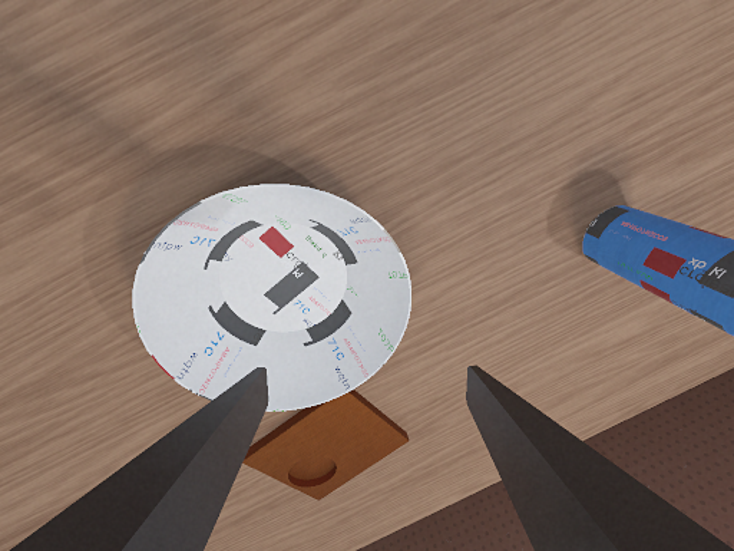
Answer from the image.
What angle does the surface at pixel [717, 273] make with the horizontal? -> 90 deg
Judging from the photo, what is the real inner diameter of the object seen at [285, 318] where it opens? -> 6 in
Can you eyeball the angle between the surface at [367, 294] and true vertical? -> 38 deg
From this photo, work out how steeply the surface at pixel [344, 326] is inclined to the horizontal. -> 51 deg
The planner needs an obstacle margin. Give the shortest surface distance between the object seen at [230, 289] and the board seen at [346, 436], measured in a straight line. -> 2 in
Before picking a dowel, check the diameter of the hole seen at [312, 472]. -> 2 in
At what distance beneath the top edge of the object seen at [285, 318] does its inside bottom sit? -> 2 in
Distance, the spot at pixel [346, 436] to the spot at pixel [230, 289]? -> 8 in
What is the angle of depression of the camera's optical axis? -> 60 deg
